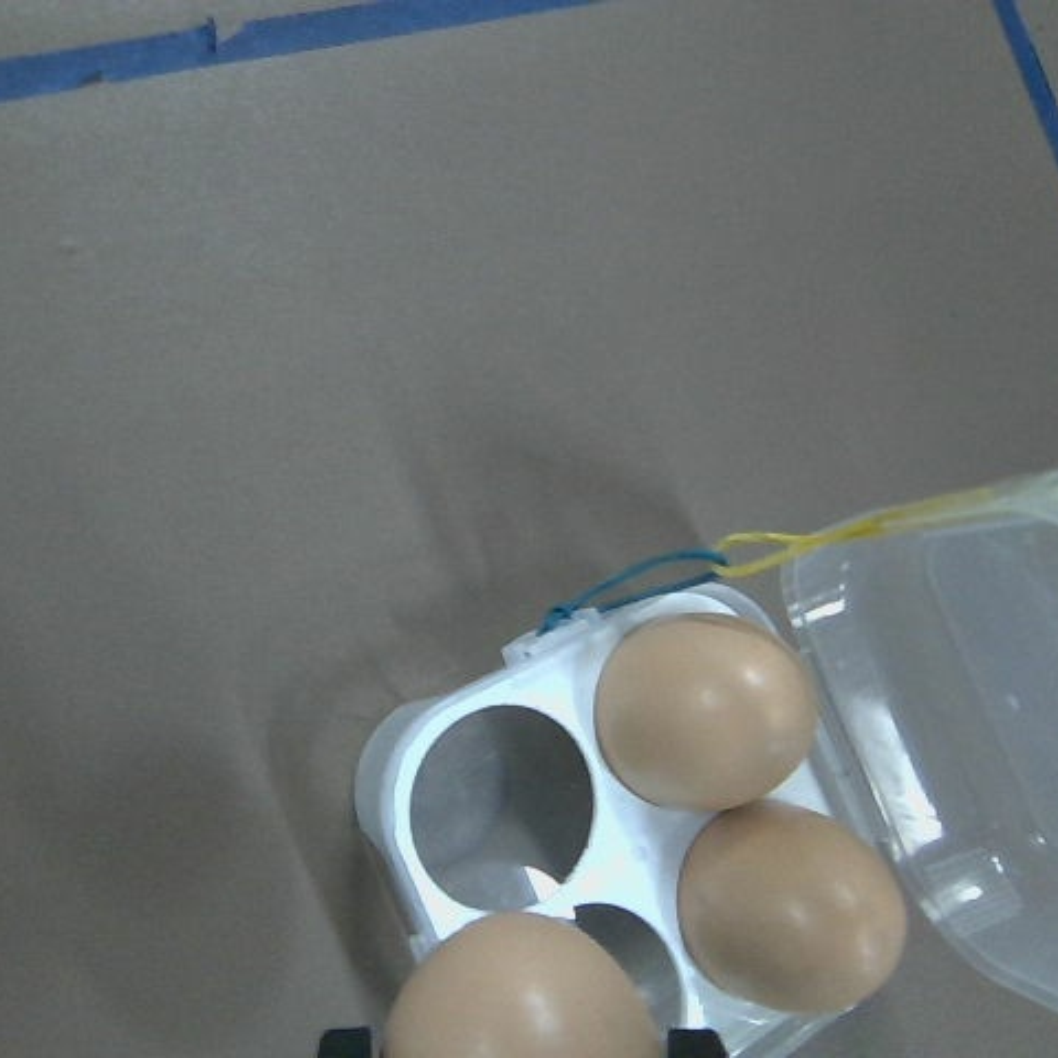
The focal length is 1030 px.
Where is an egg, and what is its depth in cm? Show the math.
Pixel: (792, 915)
Edge pixels: (761, 1001), (822, 817)
Apparent size = √((822 − 761)² + (1001 − 817)²) = 194 px
Real size ≈ 4.0 cm
Distance from the camera = focal length × real size ÷ apparent size = 1030 × 4.0 ÷ 194 = 21.2 cm
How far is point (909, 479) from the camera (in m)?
0.294
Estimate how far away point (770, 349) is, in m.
0.284
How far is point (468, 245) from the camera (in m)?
0.259
